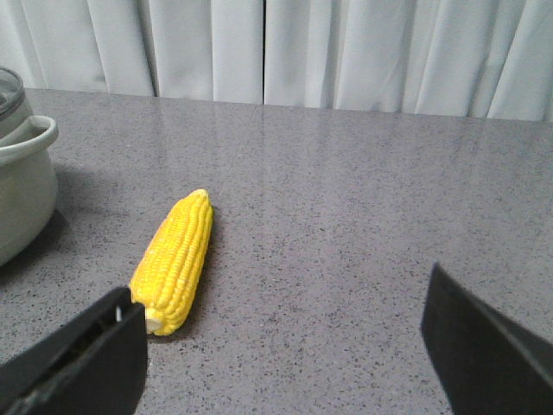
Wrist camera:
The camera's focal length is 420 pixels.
The estimated depth of the surface at (368,191) from the camera is 53 cm.
Between the surface at (144,335) and the surface at (149,194), the nearer to the camera turns out to be the surface at (144,335).
Seen from the camera, the surface at (236,271) lies at a depth of 40 cm.
Between the surface at (309,284) and the surface at (265,162), the one that lies farther from the camera is the surface at (265,162).
The surface at (99,51) is at a depth of 75 cm.
A string stretched from the surface at (99,51) to the surface at (309,284) would measure 60 cm.
